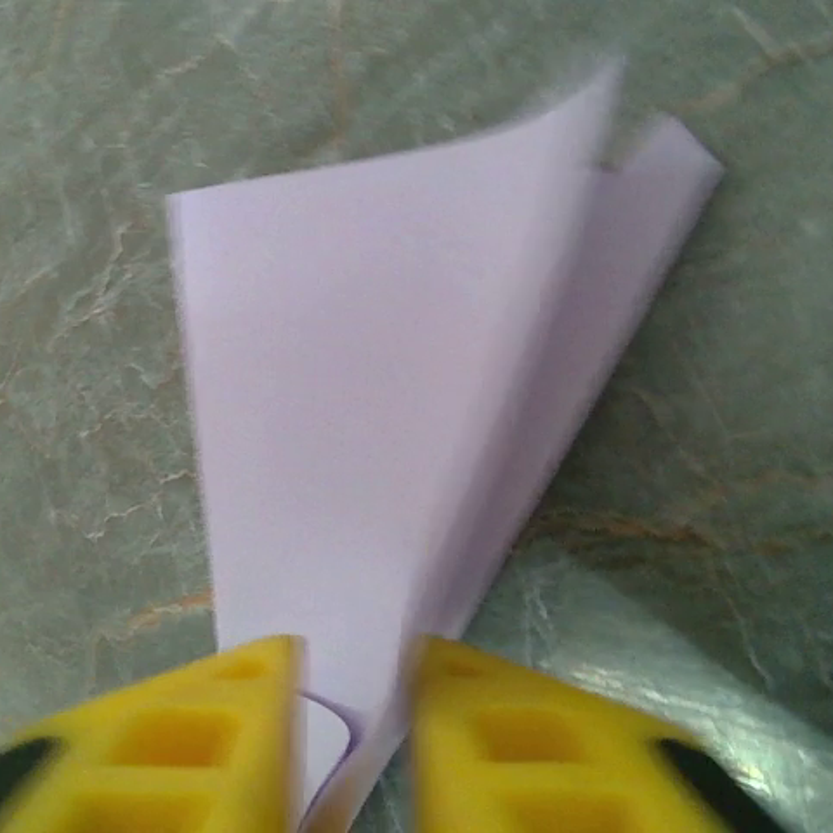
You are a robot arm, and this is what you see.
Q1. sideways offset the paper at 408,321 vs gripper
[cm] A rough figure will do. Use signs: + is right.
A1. 1

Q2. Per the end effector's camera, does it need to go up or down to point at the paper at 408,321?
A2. up

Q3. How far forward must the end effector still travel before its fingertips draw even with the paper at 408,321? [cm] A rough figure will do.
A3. 5

